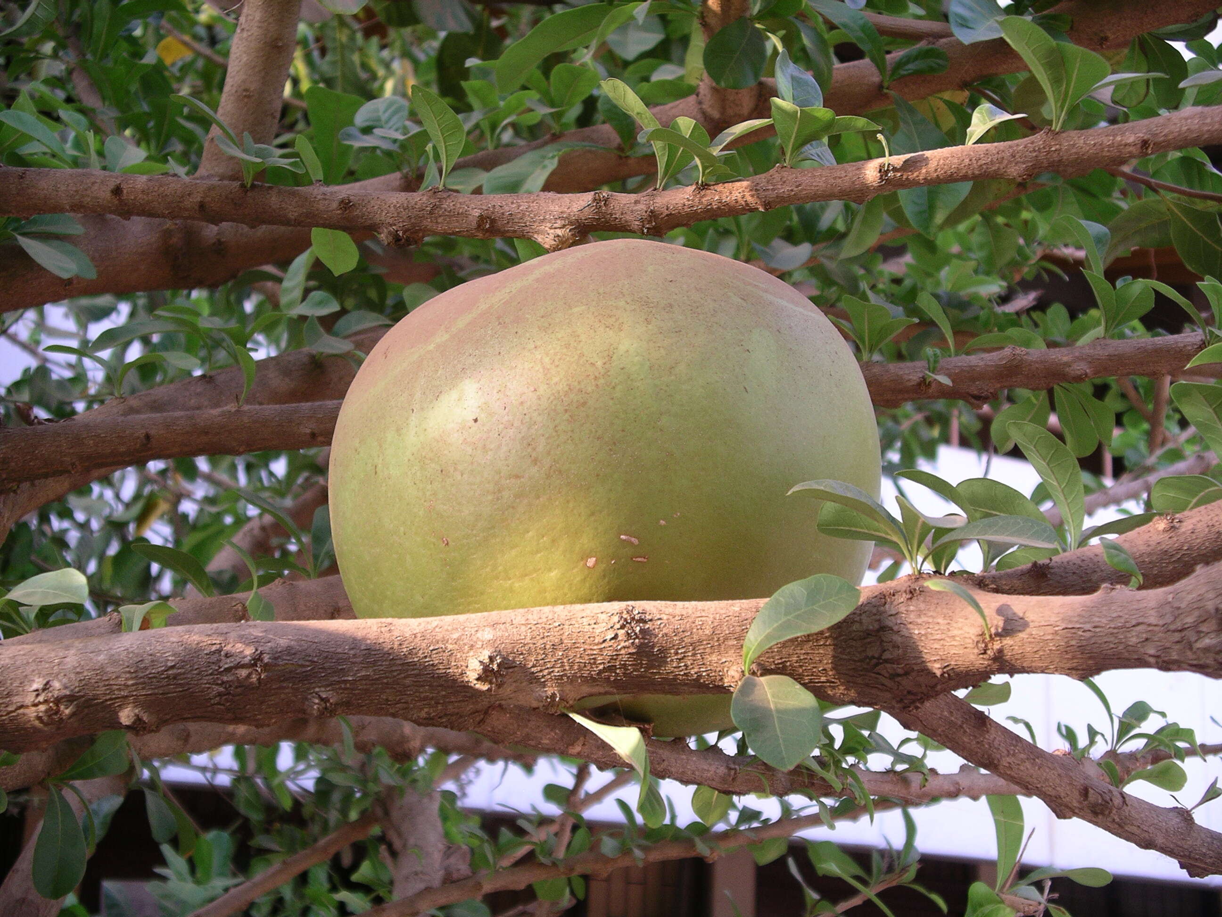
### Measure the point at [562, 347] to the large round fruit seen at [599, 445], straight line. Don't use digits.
Five centimetres.

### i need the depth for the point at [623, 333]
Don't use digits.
Sixty-six centimetres.

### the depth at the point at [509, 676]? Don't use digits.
Sixty-one centimetres.

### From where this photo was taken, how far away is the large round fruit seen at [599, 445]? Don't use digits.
Sixty-four centimetres.

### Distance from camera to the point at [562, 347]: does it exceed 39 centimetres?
Yes.

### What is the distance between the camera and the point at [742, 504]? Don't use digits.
Sixty-five centimetres.

